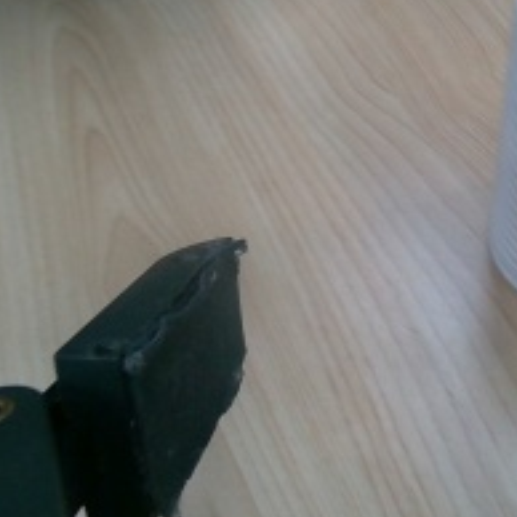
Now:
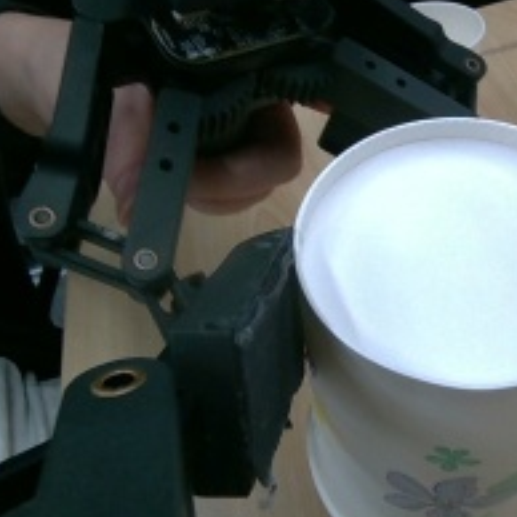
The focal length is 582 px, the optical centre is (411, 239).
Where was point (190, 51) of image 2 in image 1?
out of view
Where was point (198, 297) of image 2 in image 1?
on the gripper
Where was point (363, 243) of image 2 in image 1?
out of view
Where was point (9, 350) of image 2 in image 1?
out of view
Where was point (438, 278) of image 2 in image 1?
out of view
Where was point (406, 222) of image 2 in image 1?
out of view
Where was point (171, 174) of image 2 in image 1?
out of view
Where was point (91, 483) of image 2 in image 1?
on the gripper
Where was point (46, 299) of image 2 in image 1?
out of view
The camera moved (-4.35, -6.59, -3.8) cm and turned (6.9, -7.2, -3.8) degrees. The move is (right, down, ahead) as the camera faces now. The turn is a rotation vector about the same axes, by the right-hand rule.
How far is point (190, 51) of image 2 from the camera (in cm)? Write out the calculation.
Match in image 1: out of view, so can't triangulate
Depth ≈ 14.4 cm
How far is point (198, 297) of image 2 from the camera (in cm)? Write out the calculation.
Match in image 1: it moves with the camera, so can't triangulate
Depth ≈ 7.4 cm
